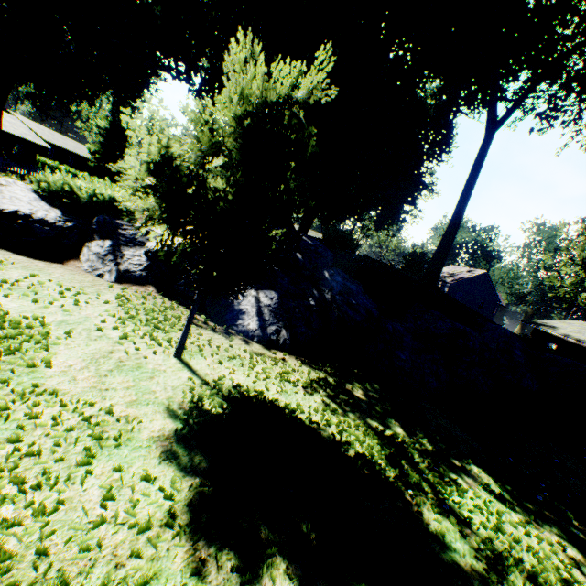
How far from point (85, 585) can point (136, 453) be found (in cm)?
117

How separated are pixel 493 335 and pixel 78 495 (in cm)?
1434

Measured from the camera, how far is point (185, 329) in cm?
513

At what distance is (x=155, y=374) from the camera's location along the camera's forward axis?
177 inches

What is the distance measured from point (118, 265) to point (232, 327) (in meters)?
3.53

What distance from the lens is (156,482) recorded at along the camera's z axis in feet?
9.39

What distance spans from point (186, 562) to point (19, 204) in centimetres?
955

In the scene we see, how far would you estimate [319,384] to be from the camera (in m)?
6.37

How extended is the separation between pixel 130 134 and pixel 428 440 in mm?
7302

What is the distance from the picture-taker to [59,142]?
51.2 m

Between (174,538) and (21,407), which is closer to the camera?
(174,538)

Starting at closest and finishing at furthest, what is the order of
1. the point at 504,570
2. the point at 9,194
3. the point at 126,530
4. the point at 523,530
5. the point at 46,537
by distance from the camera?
1. the point at 46,537
2. the point at 126,530
3. the point at 504,570
4. the point at 523,530
5. the point at 9,194

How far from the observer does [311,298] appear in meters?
8.80

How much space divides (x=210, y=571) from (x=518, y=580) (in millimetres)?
3549

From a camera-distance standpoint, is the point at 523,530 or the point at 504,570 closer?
the point at 504,570

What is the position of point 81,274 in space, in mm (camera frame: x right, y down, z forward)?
(-5324, -471, 7359)

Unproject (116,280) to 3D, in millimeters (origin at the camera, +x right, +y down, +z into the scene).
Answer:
(-4650, -326, 7730)

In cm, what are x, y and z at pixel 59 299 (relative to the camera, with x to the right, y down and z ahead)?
(-451, 13, 567)

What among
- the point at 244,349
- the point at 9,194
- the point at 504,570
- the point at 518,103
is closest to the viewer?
the point at 504,570

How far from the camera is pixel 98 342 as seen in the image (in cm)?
476

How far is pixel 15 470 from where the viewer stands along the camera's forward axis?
8.19ft

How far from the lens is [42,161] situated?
43500 millimetres

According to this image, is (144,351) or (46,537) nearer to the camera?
(46,537)
